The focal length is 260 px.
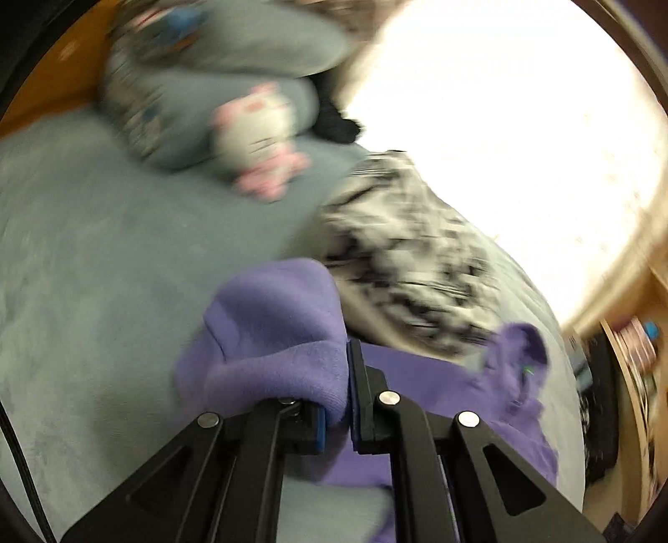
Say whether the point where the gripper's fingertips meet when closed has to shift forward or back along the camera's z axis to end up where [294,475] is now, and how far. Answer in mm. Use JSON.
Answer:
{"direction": "forward", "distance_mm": 54}

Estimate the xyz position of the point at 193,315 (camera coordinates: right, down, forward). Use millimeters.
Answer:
(-149, 31, 243)

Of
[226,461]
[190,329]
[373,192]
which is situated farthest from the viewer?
[373,192]

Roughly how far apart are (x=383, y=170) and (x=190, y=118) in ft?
1.082

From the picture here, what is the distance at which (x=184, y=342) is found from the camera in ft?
0.716

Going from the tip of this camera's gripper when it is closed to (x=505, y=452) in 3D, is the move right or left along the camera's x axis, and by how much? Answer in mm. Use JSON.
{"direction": "right", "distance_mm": 44}

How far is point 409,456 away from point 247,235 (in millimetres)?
369

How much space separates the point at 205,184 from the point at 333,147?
59.2 cm

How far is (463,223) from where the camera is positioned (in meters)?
0.450

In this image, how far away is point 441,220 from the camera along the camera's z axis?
38.8cm

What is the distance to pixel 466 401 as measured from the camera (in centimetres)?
33.3

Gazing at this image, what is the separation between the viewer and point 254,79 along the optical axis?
381 millimetres

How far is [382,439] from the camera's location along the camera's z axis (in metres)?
0.062

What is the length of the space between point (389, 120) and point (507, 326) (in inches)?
38.30

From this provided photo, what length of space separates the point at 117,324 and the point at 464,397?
460mm

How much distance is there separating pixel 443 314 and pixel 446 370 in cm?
8.5

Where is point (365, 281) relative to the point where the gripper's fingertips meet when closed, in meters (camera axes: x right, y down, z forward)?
(0.035, -0.040, 0.153)

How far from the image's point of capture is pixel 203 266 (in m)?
0.290

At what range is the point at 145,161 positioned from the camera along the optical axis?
1.115 feet

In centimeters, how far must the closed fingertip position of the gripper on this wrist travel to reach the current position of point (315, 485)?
15.9

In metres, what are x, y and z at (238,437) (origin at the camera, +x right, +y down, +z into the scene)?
(-0.027, 0.043, 0.060)

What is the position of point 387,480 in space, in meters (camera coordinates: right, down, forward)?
(0.053, 0.196, 0.203)

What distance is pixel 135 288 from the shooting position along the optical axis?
0.723ft

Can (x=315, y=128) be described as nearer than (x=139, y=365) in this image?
No

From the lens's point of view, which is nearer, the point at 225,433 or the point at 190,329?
the point at 225,433

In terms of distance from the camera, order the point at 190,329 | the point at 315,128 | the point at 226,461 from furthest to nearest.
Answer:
the point at 315,128 → the point at 190,329 → the point at 226,461

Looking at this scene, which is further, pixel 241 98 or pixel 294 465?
pixel 241 98
